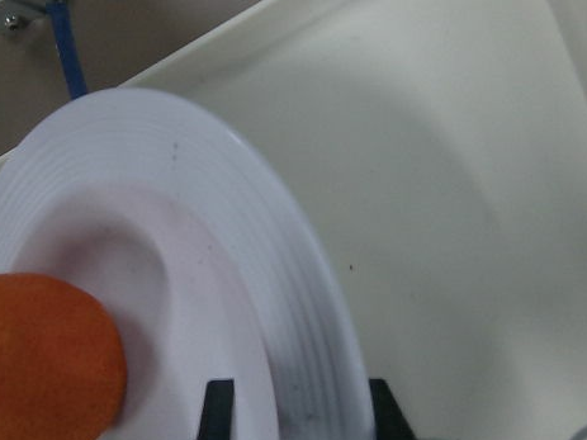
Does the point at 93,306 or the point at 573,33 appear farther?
the point at 93,306

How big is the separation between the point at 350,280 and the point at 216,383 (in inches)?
2.40

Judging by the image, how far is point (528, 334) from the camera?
0.560ft

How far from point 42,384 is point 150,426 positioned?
0.148 feet

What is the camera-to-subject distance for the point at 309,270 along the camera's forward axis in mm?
138

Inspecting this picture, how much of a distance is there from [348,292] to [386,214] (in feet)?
0.092

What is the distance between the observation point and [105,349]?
207 mm

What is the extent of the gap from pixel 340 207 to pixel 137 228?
0.070 metres

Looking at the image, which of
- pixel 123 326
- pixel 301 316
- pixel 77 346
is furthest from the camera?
pixel 123 326

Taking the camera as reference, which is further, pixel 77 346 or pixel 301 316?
pixel 77 346

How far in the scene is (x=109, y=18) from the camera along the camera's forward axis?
25.9 cm

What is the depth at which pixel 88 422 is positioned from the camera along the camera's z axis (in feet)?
0.654

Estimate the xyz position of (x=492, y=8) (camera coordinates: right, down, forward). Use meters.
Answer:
(0.060, -0.064, 0.180)

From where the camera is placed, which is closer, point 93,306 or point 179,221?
point 179,221

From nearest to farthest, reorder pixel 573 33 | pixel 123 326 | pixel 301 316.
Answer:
1. pixel 301 316
2. pixel 573 33
3. pixel 123 326

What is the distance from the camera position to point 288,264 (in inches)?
5.56

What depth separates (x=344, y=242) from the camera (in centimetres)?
19.8

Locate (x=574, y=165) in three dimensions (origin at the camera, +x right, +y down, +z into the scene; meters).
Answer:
(0.077, -0.015, 0.168)

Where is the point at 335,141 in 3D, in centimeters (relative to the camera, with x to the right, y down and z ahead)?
(1.4, -2.7, 20.2)

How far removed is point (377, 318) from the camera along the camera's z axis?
0.625ft

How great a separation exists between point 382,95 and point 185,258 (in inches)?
3.32

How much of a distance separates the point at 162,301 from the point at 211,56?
0.094 meters

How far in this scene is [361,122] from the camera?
0.649ft
